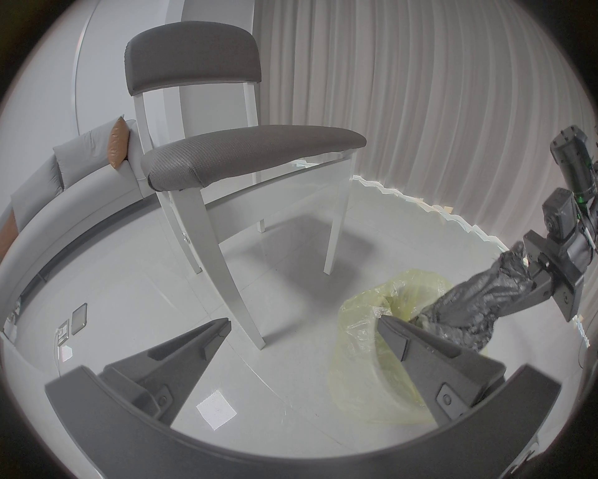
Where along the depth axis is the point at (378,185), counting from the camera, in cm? It's roughly 130.2 cm from the lens.
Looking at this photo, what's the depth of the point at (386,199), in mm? It's 1109 mm away.
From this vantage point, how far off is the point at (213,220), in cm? Approximately 14.4 cm.
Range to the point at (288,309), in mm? 467 mm.
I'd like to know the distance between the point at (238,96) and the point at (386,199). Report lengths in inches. Just about 80.9 in.
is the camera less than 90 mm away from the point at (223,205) nope
